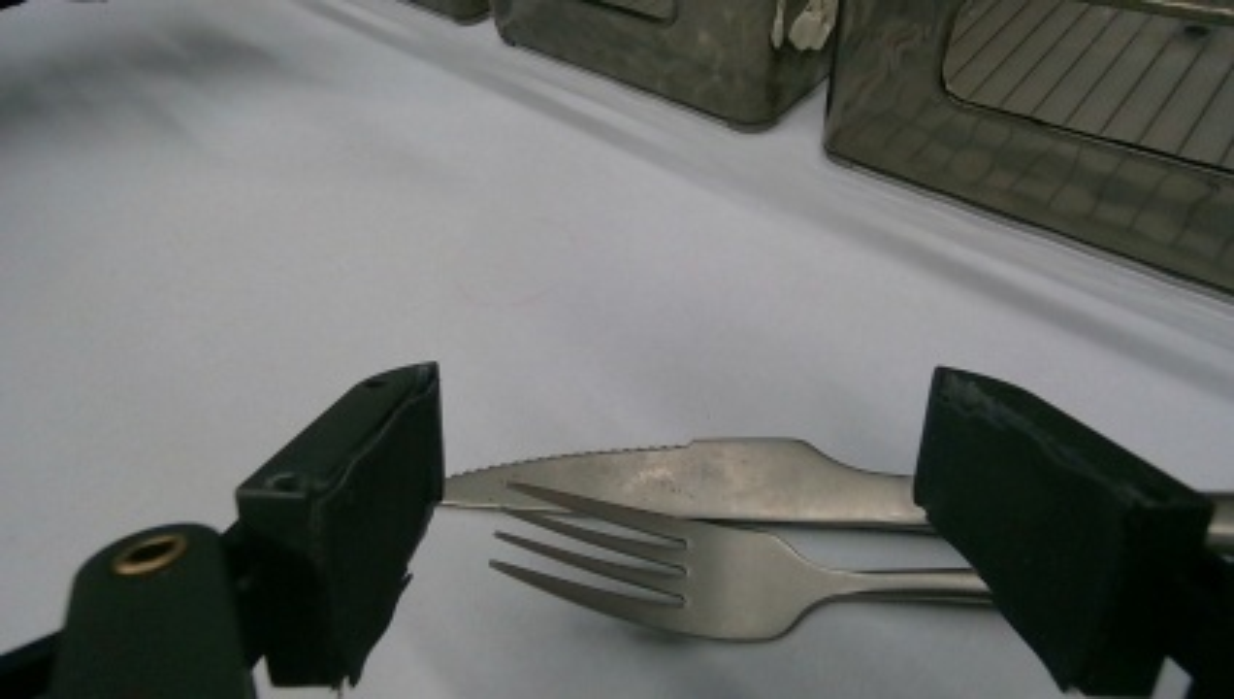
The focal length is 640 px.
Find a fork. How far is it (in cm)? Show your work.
Location: (737, 586)
Edge pixels: (728, 639), (749, 530)
Span in pixels = √((749 − 728)² + (639 − 530)²) = 111 px
Actual span ≈ 2.2 cm
Depth = focal length × actual span / span in pixels = 640 × 2.2 / 111 = 12.7 cm
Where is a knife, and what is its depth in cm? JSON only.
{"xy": [761, 479], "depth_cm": 14.1}
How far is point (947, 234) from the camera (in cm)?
18.0
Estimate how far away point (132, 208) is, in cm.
24.9
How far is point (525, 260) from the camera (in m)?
0.20
